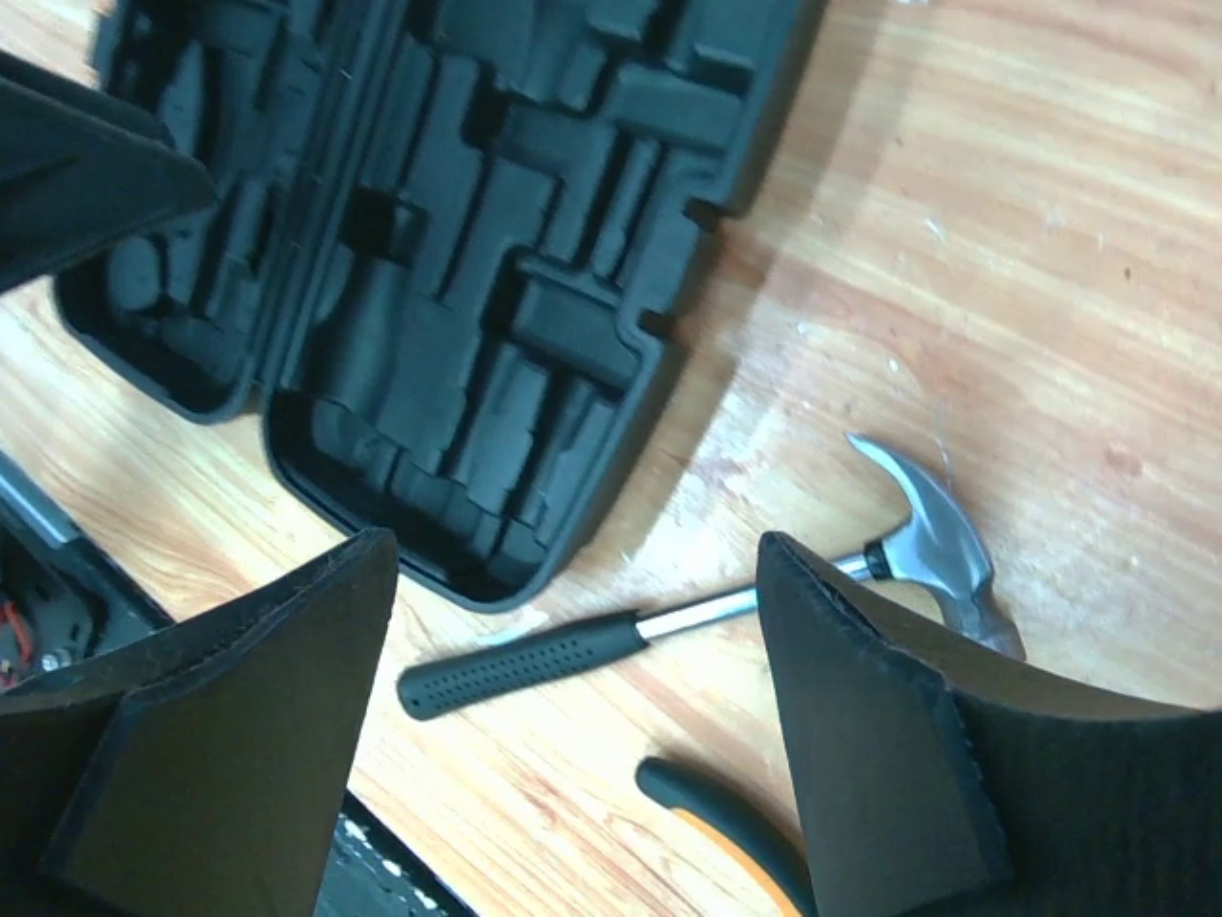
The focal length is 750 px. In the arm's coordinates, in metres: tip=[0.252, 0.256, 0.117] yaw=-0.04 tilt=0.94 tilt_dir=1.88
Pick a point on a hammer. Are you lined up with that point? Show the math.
Hammer: pixel (936, 553)
Going straight down, the gripper lands at: (719, 511)
Offset right in the image ~ 0.065 m
Offset up in the image ~ -0.007 m
Image right, in the arm's axes = (cos(yaw), sin(yaw)) = (cos(-0.04), sin(-0.04)) = (0.999, -0.040)
Image up, in the arm's axes = (-sin(yaw), cos(yaw)) = (0.040, 0.999)
Move = offset right * image right + offset up * image up = 0.065 * (0.999, -0.040) + (-0.007) * (0.040, 0.999) = (0.065, -0.010) m
Goal = tip + move = (0.252, 0.256) + (0.065, -0.010) = (0.317, 0.246) m
Distance to move = sqrt(0.065**2 + (-0.010)**2) = 0.066 m
Lined up (within 0.02 m)? 0.066 >= 0.02, so no
